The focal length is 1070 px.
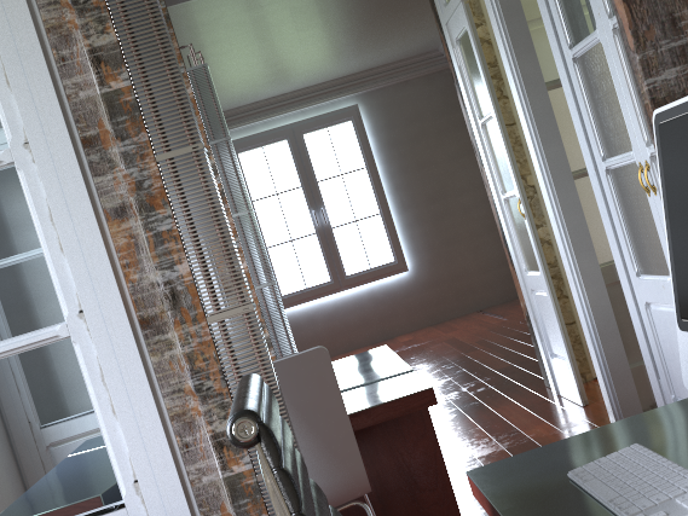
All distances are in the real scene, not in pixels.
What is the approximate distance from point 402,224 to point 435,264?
1.99 feet

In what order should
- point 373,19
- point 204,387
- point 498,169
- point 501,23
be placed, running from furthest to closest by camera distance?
point 373,19
point 498,169
point 501,23
point 204,387

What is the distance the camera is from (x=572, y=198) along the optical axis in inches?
190

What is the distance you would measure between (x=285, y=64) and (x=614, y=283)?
607 centimetres

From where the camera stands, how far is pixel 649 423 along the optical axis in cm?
173

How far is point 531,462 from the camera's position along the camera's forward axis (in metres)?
1.72

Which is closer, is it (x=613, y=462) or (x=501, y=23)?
(x=613, y=462)

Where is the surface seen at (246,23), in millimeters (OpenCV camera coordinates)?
(-737, -1779, 8231)

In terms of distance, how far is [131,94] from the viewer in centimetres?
257

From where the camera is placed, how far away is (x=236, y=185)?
571cm

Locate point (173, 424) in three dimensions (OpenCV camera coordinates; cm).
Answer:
(-40, 40, 257)

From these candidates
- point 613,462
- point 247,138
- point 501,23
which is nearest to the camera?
point 613,462

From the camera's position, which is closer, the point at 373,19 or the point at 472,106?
the point at 472,106

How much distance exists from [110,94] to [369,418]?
1.32 m

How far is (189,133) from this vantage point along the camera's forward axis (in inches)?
101

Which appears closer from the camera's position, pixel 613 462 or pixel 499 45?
pixel 613 462

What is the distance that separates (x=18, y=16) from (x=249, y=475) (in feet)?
3.98

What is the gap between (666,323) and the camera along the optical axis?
3800 millimetres

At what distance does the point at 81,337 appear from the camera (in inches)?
102

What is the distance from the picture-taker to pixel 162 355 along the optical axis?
2573 millimetres

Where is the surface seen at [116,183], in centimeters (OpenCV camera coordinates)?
(-53, -18, 257)

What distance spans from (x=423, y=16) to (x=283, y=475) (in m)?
9.24

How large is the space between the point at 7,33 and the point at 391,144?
9882 mm
